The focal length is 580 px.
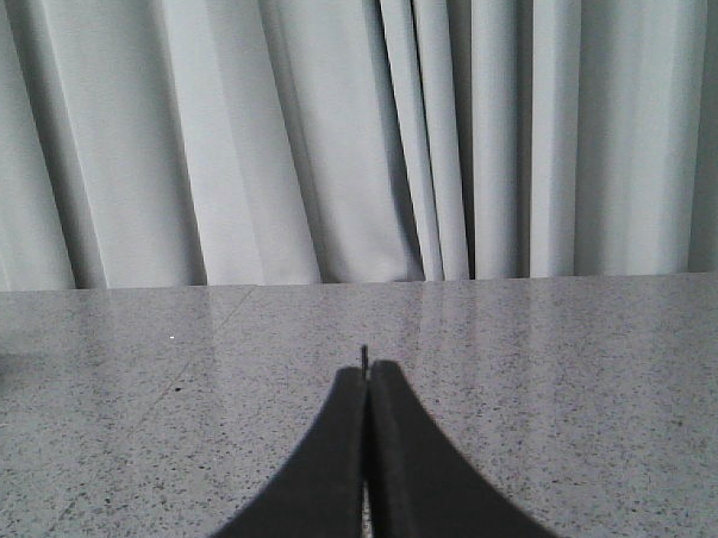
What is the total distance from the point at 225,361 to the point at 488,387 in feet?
0.674

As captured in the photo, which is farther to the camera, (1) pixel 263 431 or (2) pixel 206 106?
(2) pixel 206 106

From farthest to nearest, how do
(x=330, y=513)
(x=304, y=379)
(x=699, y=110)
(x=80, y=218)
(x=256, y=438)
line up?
(x=80, y=218), (x=699, y=110), (x=304, y=379), (x=256, y=438), (x=330, y=513)

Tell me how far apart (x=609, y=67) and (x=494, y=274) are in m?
0.239

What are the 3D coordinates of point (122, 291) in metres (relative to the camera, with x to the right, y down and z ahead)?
(-0.261, 0.024, 0.653)

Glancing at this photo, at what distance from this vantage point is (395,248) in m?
0.659

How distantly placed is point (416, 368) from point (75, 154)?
47.2 cm

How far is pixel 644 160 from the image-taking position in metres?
0.578

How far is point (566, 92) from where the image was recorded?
0.576m

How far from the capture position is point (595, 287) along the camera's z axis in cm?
56.9

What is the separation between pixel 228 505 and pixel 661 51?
543mm

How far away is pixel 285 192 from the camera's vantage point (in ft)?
2.052

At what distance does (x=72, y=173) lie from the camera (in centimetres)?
66.9

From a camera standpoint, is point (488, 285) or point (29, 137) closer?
point (488, 285)

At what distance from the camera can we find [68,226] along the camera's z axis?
0.686 m

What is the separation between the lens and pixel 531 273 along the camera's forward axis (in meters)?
0.630

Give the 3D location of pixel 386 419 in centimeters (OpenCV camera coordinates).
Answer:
(0.4, 2.3, 9.0)

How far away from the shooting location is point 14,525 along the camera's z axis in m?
0.300

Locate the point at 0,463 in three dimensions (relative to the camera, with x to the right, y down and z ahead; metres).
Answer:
(-0.209, 0.113, 0.350)

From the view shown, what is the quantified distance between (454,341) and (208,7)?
394 millimetres

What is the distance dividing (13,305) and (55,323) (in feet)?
0.309

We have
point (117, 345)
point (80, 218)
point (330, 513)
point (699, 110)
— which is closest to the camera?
point (330, 513)

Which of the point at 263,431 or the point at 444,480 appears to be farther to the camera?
the point at 263,431
